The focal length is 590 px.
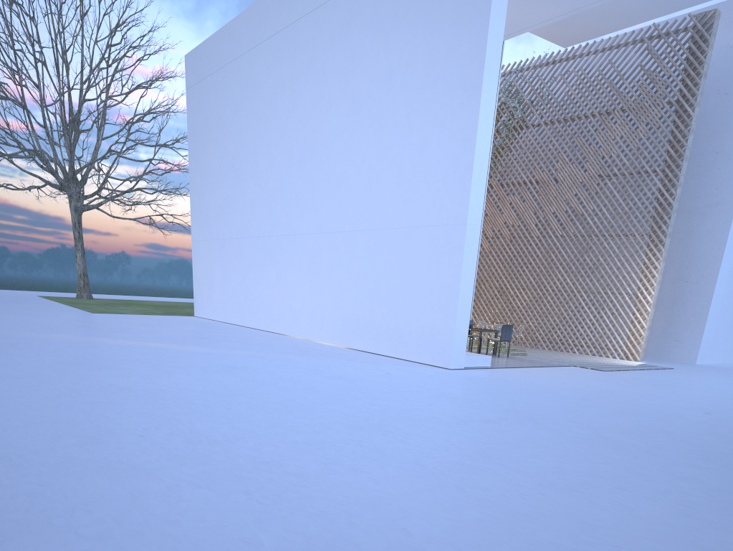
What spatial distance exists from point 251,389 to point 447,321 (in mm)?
2699

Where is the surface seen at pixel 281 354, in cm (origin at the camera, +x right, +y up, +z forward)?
(-95, -82, 678)

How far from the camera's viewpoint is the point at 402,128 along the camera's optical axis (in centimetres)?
730

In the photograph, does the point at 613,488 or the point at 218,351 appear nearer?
the point at 613,488

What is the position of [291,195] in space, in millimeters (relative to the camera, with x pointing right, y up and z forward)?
(-1049, 1022, 9283)

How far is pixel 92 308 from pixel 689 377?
11.3 metres

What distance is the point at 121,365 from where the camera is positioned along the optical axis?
511 cm

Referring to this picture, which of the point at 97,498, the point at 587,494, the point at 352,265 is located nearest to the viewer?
the point at 97,498

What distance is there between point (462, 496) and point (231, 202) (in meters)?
9.37

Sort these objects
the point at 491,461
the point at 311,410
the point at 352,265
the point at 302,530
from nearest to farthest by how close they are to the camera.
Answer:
the point at 302,530 → the point at 491,461 → the point at 311,410 → the point at 352,265

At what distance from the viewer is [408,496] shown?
213 cm

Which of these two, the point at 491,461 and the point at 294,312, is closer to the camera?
the point at 491,461

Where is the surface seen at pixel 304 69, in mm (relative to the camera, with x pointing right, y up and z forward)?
(-794, 2423, 9079)

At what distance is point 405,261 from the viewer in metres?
7.07

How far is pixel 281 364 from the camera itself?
19.4ft

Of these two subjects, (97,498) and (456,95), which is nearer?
(97,498)

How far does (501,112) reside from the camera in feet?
36.5

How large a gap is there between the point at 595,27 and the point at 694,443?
22.6 feet

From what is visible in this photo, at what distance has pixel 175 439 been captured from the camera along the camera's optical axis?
2778 millimetres

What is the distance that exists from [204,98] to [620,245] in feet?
24.0

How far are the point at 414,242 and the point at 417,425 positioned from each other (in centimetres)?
373

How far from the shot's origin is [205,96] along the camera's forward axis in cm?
1186

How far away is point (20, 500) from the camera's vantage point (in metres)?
1.86
